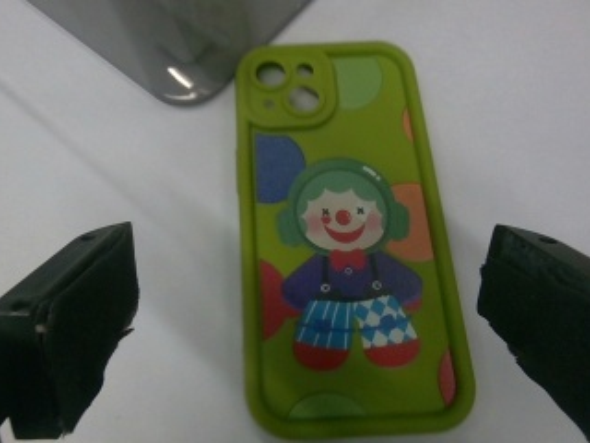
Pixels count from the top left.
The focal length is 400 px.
Which has the larger distance to the camera, point (56, 54) or point (153, 333)?
Answer: Point (56, 54).
Which is closer to where the photo was taken from, point (301, 423) or point (54, 111)?
Answer: Point (301, 423).
Along the viewing direction, how far away is point (482, 202)? Roughly is fine. Say it as you would aloud.
Answer: One hundred sixty-six millimetres.
Guess how far point (434, 72) is from the lens. Roughly is fine. Say it as you would aloud.
Answer: One hundred eighty-four millimetres.
distance camera point (124, 152)
Roughly is fine. Say it as you would aloud.
Answer: One hundred sixty-five millimetres.
Tell me the distance between point (301, 423) and point (54, 111). Roughly is fine. Say it as you would aloud.
Answer: One hundred sixty-two millimetres.
